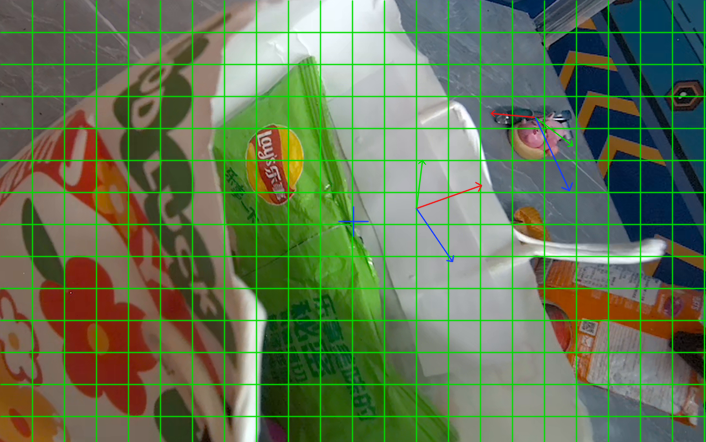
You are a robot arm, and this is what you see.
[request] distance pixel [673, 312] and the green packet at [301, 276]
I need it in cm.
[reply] 41.7
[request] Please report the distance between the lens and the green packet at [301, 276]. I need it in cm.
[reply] 19.0
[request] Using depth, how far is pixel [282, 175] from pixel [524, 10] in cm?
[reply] 85.4
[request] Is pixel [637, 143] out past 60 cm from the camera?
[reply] Yes
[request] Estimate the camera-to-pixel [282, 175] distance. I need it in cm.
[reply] 18.2
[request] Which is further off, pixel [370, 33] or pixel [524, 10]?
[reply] pixel [524, 10]
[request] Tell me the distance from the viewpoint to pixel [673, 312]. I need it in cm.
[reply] 48.3
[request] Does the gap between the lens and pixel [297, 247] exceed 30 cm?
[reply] No
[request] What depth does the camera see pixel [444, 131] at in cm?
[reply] 21.4
